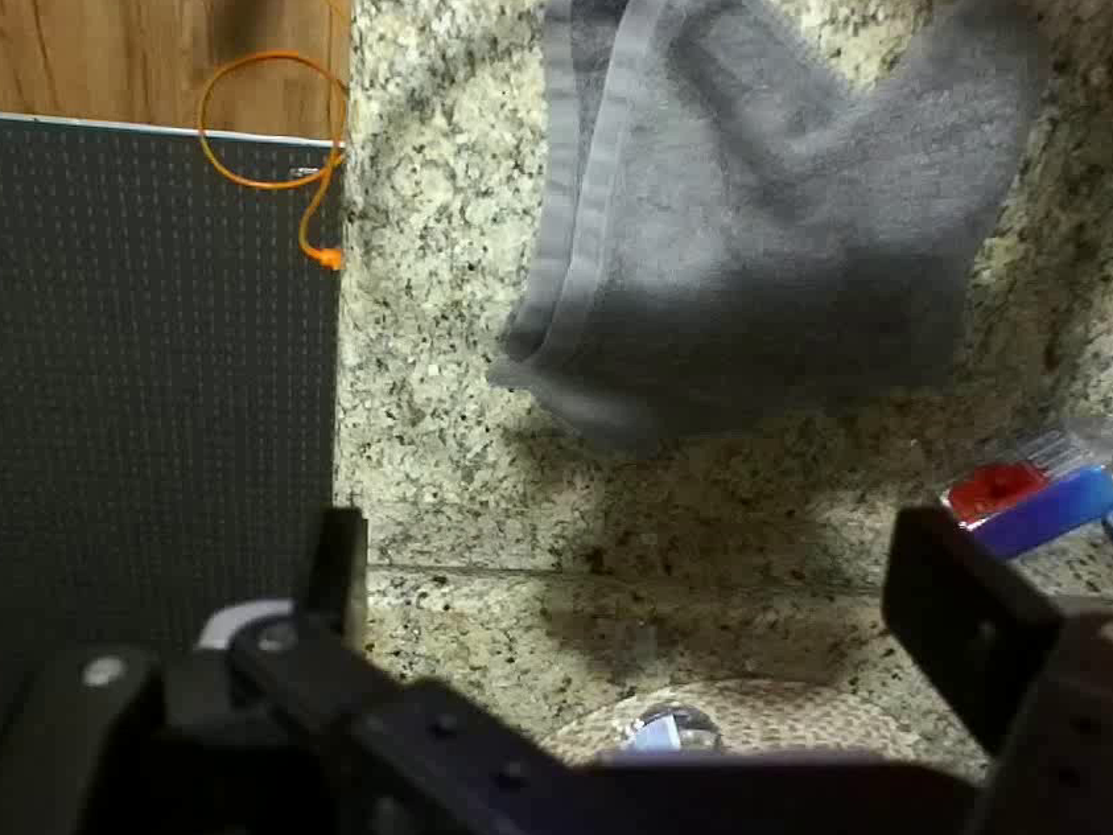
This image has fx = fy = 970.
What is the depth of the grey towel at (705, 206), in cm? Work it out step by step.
True size ≈ 28.6 cm
Edges: (544, 182), (979, 247)
Apparent size = √((979 - 544)² + (247 - 182)²) = 440 px
Depth = focal length · true size / apparent size = 970 · 28.6 / 440 = 63.0 cm
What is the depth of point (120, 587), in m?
1.87
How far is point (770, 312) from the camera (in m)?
0.63
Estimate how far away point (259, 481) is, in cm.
173.9
